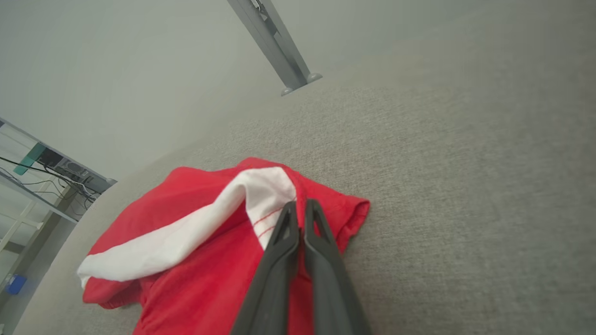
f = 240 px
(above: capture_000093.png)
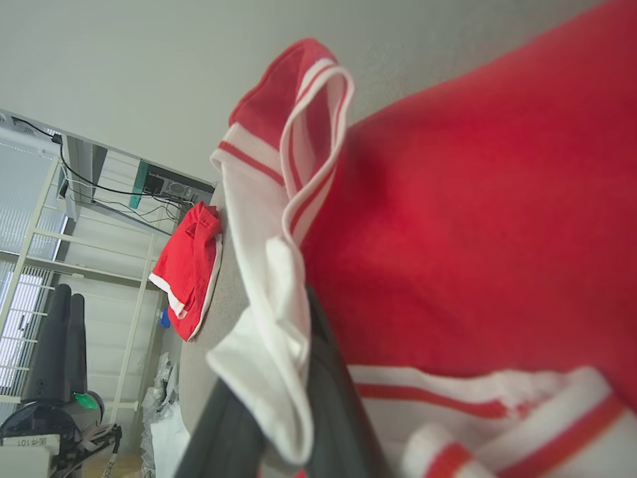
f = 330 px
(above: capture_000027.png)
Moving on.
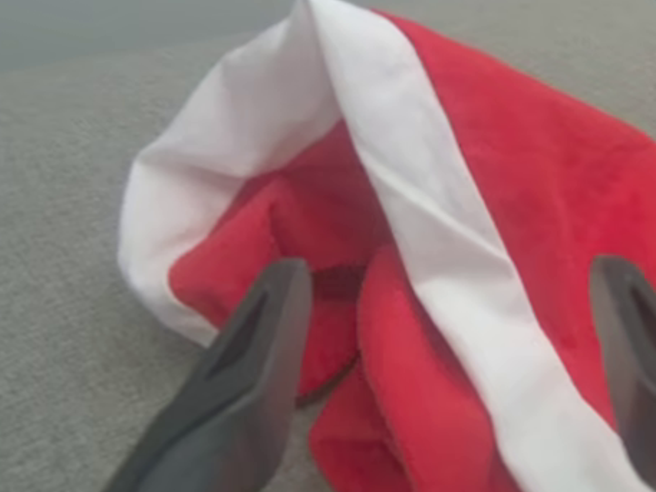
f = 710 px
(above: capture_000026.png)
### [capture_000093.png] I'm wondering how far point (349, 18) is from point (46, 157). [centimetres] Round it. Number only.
148

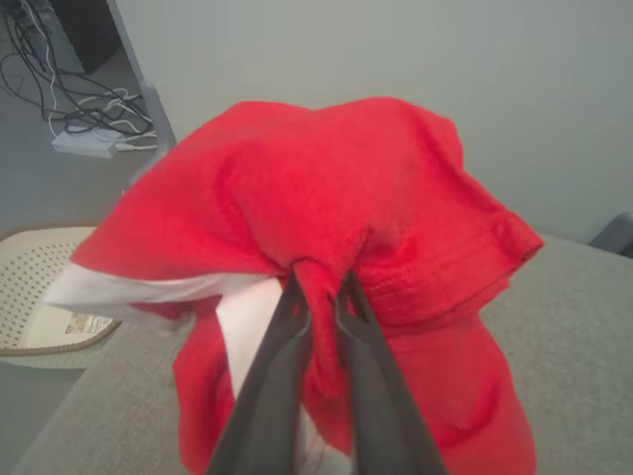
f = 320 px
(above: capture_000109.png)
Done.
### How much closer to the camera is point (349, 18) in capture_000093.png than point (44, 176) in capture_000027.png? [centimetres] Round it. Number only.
128

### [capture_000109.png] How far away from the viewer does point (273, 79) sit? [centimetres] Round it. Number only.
56

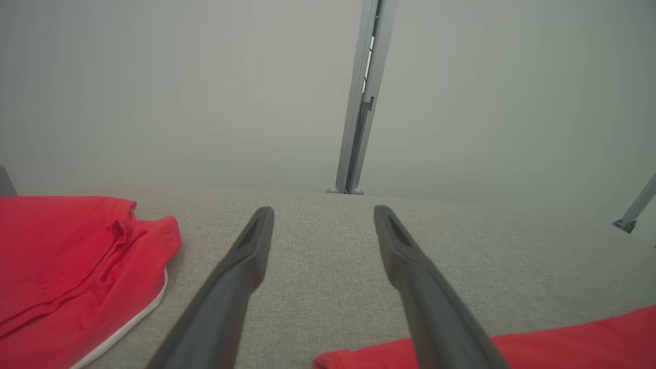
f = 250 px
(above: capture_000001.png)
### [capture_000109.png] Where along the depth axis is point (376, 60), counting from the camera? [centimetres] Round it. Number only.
47

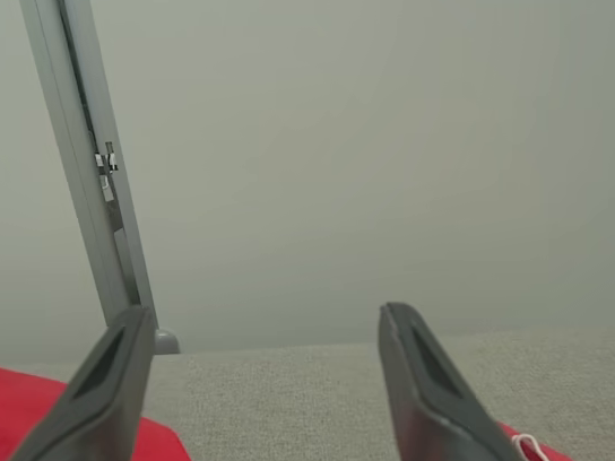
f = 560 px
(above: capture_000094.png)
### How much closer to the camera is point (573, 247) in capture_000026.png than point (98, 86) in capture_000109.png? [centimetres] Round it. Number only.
86

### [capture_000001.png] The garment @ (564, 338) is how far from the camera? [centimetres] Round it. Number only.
22

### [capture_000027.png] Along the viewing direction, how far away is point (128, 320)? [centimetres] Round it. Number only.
201

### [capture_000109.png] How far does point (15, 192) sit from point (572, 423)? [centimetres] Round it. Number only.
112

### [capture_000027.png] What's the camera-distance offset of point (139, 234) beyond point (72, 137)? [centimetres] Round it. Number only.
119

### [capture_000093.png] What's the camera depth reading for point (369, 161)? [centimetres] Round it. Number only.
16

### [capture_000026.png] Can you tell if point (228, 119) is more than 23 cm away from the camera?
nope

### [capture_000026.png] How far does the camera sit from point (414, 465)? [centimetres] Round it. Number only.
13

